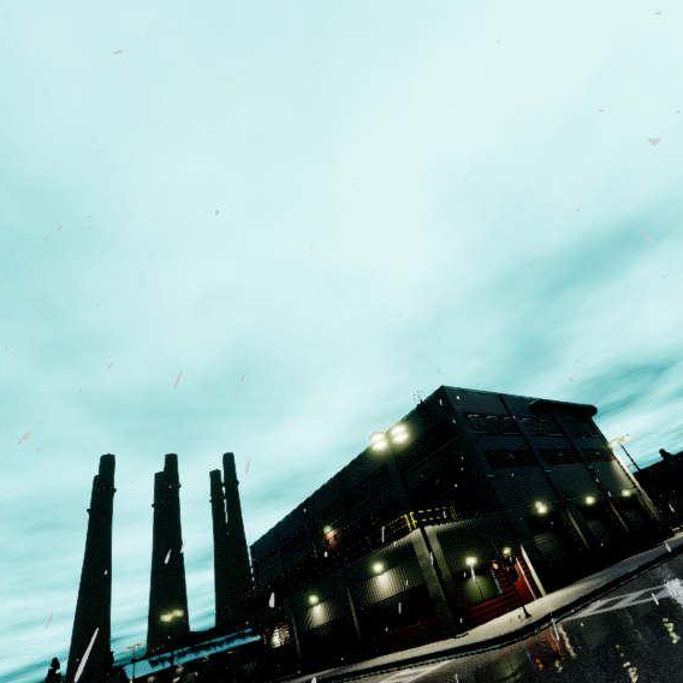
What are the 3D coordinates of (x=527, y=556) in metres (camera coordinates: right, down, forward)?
(11.54, 13.53, 22.92)

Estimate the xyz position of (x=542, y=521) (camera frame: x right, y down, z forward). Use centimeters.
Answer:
(1466, 1333, 2694)

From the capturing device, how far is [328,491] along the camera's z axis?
134ft

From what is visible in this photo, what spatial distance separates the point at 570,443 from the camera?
120ft

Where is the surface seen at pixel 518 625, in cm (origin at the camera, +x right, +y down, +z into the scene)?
(657, 1065, 1356)

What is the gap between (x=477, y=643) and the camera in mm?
13112

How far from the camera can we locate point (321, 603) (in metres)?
26.2

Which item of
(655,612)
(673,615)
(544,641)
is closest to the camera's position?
(673,615)

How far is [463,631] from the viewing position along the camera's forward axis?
17345mm

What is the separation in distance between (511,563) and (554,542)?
14.6 metres

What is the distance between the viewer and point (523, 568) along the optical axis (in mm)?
22378

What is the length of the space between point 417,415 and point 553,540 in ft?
42.7

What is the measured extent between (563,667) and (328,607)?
21.9m

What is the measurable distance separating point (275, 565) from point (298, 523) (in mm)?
7992

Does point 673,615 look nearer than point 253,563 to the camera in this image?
Yes

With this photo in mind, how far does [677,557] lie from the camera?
2026cm

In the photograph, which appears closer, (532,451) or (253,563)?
(532,451)

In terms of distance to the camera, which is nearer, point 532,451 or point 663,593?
point 663,593

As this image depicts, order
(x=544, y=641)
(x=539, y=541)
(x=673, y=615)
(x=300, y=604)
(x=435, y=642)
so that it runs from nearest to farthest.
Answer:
(x=673, y=615) < (x=544, y=641) < (x=435, y=642) < (x=539, y=541) < (x=300, y=604)

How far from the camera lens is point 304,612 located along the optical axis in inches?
1087

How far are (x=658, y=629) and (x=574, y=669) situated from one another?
7.81 ft

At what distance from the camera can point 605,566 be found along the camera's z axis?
26380mm

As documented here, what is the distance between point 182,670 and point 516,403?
3286 inches
